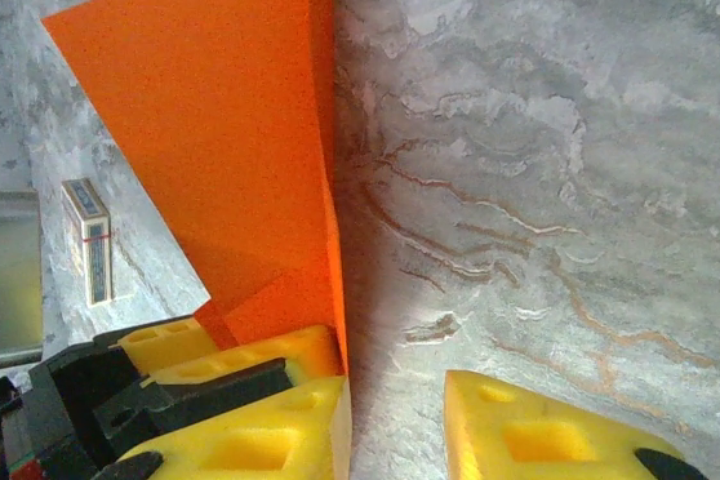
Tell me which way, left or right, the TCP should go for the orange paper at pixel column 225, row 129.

My answer: left.

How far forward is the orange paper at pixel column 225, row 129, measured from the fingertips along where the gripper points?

Approx. 9.2 centimetres.

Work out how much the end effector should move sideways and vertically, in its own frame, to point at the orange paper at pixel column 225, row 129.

The gripper should go 5.6 centimetres to the left and 2.4 centimetres up.

